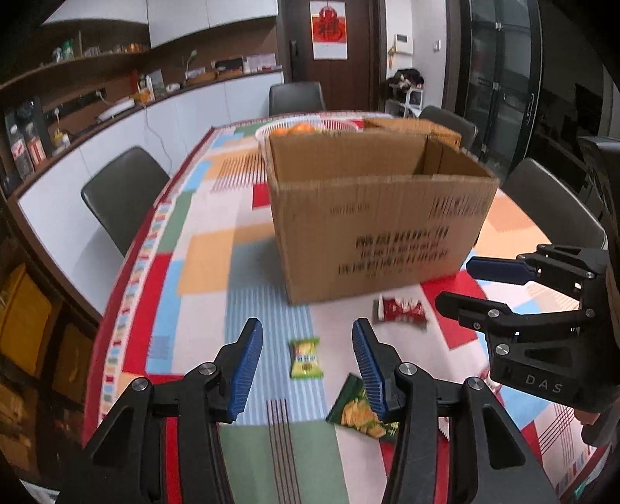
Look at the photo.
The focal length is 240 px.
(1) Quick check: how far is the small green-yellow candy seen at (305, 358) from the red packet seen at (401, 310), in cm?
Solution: about 11.1 centimeters
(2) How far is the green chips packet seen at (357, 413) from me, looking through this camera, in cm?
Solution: about 17.7 centimeters
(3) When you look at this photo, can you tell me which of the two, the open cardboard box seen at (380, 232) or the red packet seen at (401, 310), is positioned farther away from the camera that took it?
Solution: the red packet
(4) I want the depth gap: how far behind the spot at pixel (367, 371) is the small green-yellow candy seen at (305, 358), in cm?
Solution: about 12.7 centimeters
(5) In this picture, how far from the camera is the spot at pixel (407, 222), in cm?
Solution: about 19.4 centimeters
